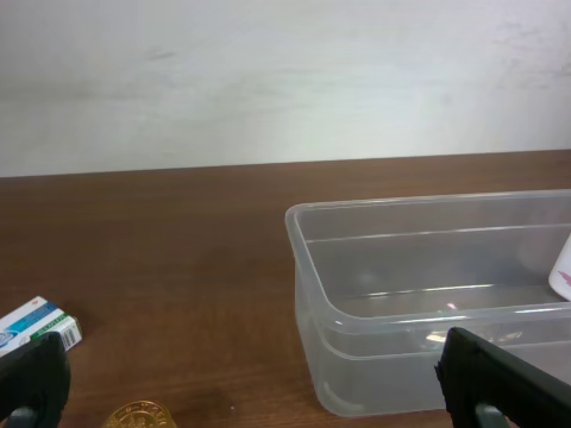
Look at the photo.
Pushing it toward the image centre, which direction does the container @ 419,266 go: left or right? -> left
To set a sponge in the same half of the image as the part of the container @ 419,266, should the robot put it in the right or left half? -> right
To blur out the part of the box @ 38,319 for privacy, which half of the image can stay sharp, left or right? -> right
